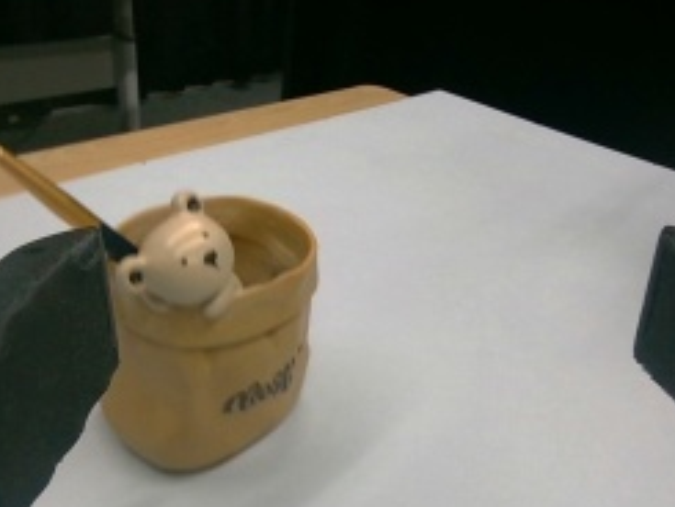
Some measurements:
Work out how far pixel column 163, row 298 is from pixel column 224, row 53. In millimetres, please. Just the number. 2654
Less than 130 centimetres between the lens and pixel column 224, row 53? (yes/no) no
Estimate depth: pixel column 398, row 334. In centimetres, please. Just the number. 31.1
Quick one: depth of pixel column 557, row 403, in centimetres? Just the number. 28.1
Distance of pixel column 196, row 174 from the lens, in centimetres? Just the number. 43.9
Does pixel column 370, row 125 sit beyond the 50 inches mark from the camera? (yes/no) no
